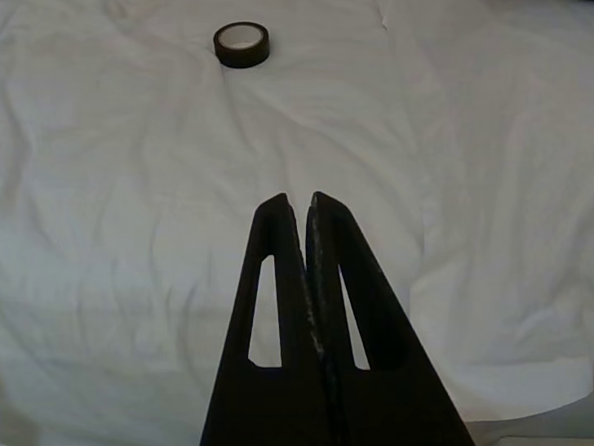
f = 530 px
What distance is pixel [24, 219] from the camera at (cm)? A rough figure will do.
36

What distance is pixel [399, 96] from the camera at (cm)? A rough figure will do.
46

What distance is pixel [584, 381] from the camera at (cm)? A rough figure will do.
27

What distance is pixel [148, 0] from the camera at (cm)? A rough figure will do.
60

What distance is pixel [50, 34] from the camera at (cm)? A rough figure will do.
53

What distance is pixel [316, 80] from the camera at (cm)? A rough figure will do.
48

